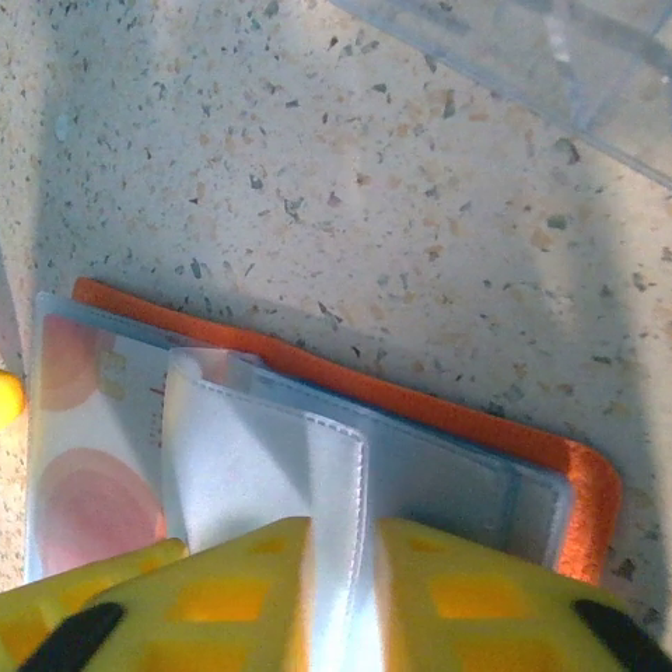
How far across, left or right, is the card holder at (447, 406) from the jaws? 0.7 inches to the right, more or less.
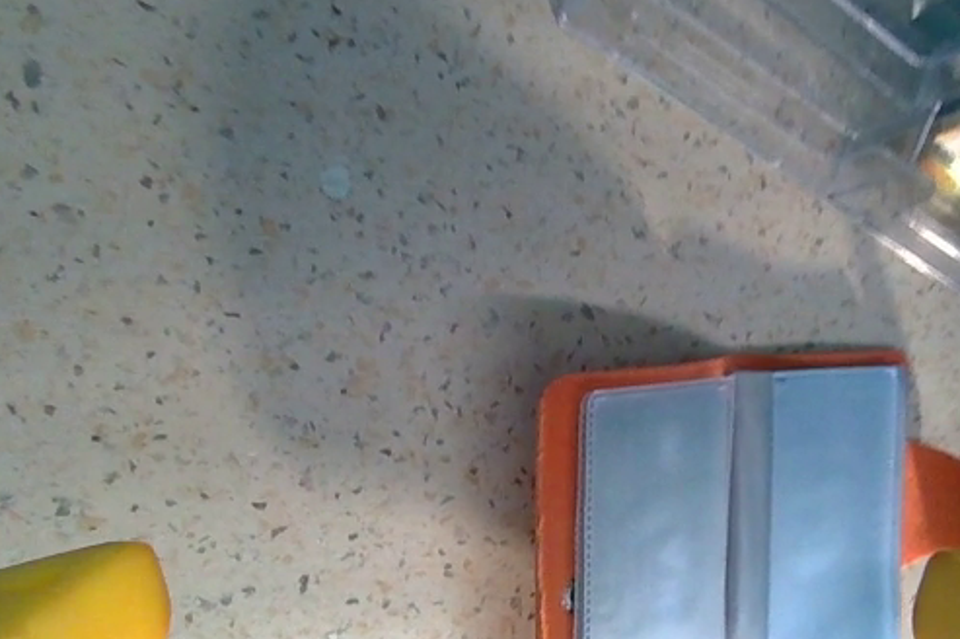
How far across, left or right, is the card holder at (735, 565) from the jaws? 2.1 inches to the right, more or less.
